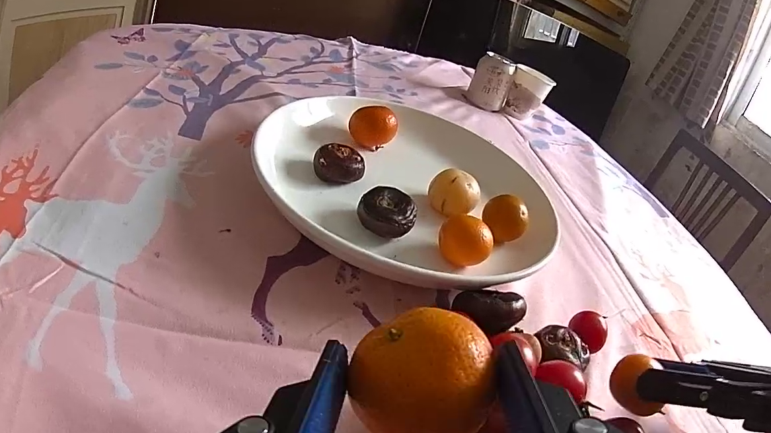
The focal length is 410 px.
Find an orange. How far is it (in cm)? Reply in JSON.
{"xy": [420, 387], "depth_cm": 10.7}
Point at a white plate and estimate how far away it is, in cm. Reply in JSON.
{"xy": [427, 145], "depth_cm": 41.8}
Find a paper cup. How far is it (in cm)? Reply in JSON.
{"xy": [530, 86], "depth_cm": 62.6}
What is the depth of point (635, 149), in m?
1.592
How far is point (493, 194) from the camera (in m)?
0.388
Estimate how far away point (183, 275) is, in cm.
20.8
